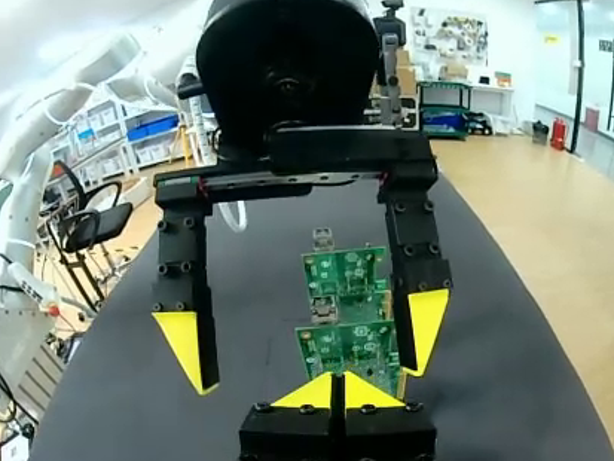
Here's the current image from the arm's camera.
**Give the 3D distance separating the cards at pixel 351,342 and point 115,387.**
340mm

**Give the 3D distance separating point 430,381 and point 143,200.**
3558mm

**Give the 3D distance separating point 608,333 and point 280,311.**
1536mm

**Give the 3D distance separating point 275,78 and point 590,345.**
1556mm

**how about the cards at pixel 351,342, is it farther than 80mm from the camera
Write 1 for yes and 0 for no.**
1

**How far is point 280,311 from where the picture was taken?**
401mm

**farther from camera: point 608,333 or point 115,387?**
Point 608,333

